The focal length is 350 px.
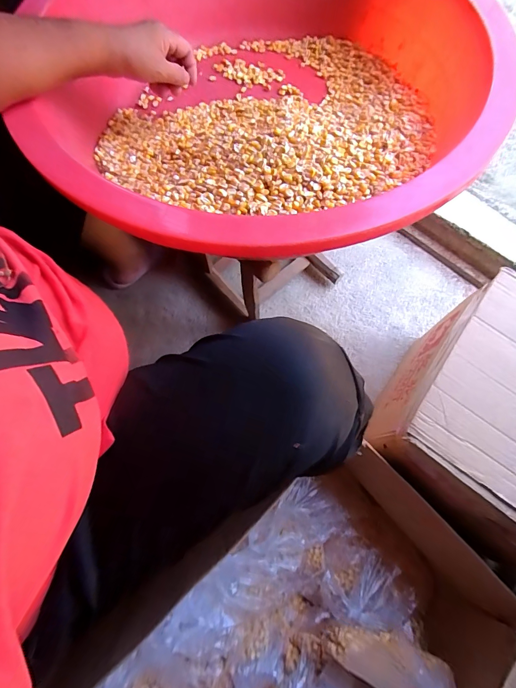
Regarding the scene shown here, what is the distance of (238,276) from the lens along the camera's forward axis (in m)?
0.83

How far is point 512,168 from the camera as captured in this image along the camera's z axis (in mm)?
929

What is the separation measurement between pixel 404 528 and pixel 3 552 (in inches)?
22.62

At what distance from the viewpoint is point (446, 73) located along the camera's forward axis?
1.480 ft

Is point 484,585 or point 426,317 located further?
point 426,317

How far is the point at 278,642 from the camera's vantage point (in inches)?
22.89

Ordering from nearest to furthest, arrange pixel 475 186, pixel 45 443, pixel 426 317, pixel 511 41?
pixel 45 443
pixel 511 41
pixel 426 317
pixel 475 186

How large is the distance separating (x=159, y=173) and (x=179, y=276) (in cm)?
36.3

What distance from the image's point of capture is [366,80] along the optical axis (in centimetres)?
52.4

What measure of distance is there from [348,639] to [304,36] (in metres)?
0.92

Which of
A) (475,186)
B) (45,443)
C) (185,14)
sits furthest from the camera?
(475,186)

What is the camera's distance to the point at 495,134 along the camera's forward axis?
0.31 m

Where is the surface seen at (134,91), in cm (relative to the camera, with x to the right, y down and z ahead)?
(-19.3, -40.0, 52.4)

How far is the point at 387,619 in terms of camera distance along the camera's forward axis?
0.56 m

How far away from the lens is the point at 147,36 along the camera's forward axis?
15.05 inches

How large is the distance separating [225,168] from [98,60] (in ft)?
0.58

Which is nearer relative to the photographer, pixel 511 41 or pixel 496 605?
pixel 511 41

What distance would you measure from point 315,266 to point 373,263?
16.5cm

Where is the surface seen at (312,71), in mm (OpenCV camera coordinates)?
(94, -470, 558)

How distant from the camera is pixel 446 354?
1.525 feet

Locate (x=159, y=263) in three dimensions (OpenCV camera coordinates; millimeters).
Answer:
(-231, -198, 823)

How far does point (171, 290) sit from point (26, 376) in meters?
0.65

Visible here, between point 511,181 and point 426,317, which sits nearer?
point 426,317
